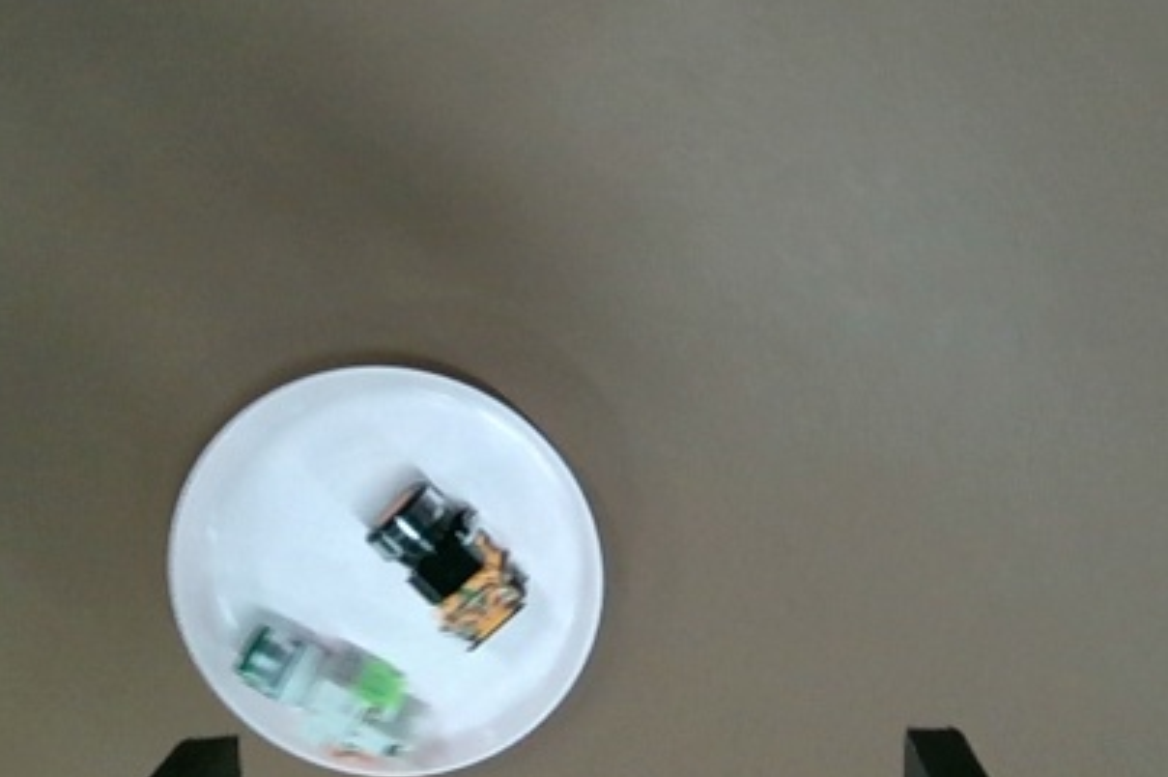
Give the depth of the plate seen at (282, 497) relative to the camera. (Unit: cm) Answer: 47.8 centimetres
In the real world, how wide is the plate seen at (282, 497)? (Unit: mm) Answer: 183 millimetres
